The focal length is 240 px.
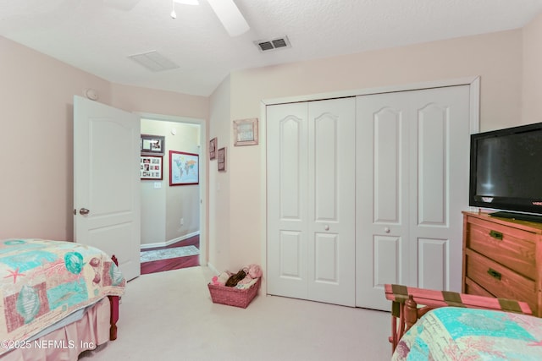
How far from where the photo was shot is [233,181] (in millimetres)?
2629

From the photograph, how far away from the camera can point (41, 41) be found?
6.74ft

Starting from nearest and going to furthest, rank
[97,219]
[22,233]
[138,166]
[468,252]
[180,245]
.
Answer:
[468,252], [22,233], [97,219], [138,166], [180,245]

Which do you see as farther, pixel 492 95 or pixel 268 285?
pixel 268 285

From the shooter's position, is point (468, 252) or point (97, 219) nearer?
point (468, 252)

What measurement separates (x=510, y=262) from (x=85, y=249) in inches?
102

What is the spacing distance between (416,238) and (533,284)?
0.91 meters

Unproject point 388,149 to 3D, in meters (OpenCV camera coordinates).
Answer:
(1.04, -0.28, 2.16)

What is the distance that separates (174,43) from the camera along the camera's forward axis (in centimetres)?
208

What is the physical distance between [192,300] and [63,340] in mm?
1088

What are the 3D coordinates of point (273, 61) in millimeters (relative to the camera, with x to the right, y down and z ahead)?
(21, -1174, 2402)

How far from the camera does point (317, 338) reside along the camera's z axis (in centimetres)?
184

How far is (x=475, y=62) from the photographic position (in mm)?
1946

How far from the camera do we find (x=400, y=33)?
192 cm

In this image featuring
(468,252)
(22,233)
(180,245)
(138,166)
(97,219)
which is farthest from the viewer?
(180,245)

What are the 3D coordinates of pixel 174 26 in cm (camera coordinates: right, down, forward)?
(-73, -116, 184)

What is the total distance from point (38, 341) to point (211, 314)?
1.16 meters

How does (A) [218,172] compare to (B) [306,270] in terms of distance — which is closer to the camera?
(B) [306,270]

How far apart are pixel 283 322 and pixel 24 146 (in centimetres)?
269

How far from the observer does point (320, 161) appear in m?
2.36

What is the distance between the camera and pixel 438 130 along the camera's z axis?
6.69ft

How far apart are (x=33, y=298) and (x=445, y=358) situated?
1860 mm

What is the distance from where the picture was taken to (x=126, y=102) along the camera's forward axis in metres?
3.01
